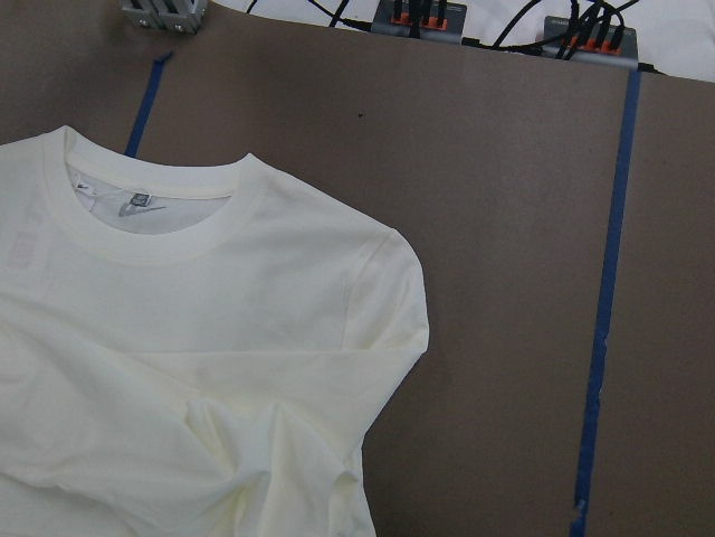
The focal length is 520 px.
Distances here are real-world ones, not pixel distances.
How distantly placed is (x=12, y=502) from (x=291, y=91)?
0.384 metres

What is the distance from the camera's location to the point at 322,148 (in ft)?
1.404

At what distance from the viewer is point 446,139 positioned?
0.422m

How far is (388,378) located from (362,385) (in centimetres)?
1.9

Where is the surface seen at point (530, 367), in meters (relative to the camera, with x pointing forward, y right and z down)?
(0.378, 0.125, 0.074)

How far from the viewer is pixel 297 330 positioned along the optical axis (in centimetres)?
39.3

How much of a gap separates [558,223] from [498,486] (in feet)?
0.654

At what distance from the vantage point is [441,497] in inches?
14.26

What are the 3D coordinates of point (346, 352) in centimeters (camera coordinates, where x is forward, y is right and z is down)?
(38.0, -0.9, 6.3)

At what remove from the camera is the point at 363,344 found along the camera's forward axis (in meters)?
0.383

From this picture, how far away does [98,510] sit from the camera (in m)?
0.370

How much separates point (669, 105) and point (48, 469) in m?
0.556

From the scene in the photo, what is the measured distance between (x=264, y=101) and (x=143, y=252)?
0.528 ft

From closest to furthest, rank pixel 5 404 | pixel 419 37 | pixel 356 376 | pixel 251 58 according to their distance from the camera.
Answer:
pixel 356 376 < pixel 5 404 < pixel 251 58 < pixel 419 37

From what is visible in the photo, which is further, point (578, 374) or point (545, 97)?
point (545, 97)

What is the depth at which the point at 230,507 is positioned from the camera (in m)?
0.362

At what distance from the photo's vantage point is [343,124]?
0.431 meters

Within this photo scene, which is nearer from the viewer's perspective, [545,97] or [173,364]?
[173,364]

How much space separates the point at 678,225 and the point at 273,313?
31.8 centimetres

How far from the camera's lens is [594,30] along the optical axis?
1.645ft

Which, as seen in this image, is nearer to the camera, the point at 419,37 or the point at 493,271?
the point at 493,271

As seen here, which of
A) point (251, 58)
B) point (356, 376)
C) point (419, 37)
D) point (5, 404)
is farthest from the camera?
point (419, 37)

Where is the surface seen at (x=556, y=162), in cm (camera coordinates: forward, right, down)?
(41.2, 15.8, -8.3)
